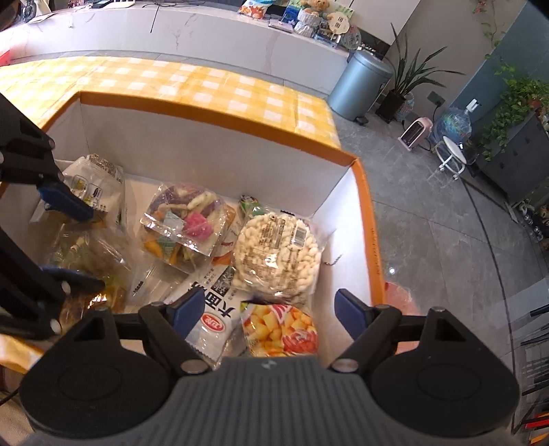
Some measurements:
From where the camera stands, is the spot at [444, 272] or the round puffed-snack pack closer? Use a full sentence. Depth-wise, of the spot at [444, 272] and the round puffed-snack pack, the nearer is the round puffed-snack pack.
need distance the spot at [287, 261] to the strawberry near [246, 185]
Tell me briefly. This photo doesn't show any strawberry.
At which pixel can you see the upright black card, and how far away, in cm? I don't see an upright black card.
